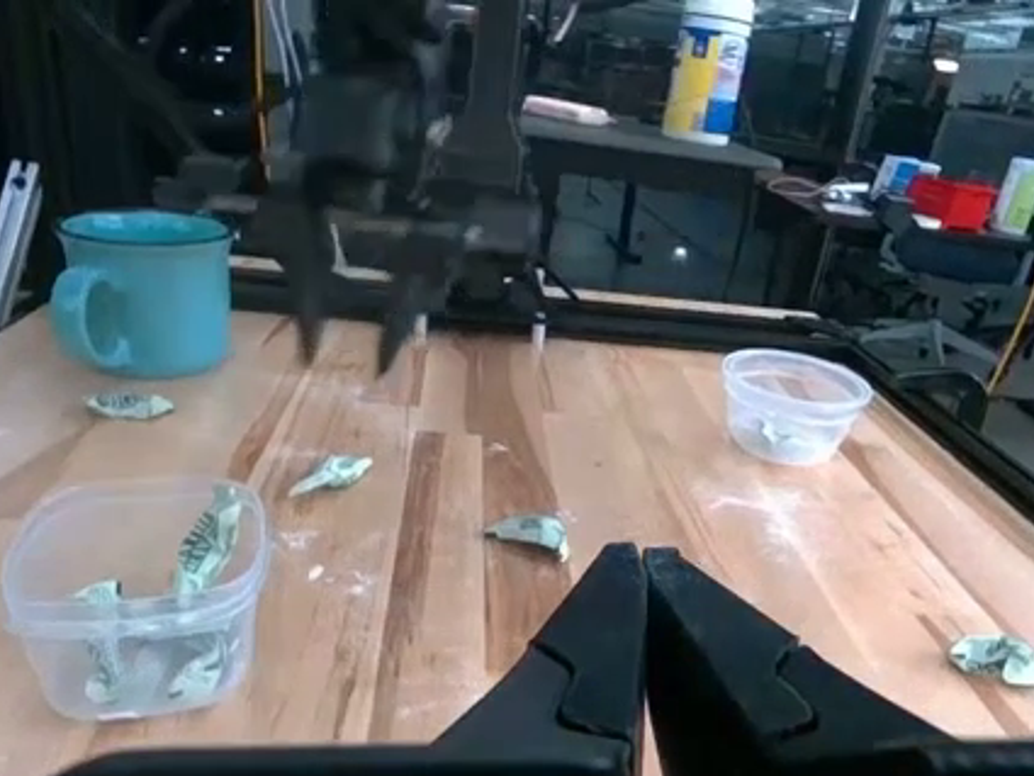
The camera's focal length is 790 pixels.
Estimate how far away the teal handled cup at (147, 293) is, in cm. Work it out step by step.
Real size ≈ 11.1 cm
Endpoints: (52, 293), (229, 293)
Size in pixels = 229 - 52 = 177 px
Depth = focal length · real size / size in pixels = 790 · 11.1 / 177 = 49.5 cm
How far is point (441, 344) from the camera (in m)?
0.691
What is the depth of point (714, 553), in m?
0.440
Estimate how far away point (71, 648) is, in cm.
26.3
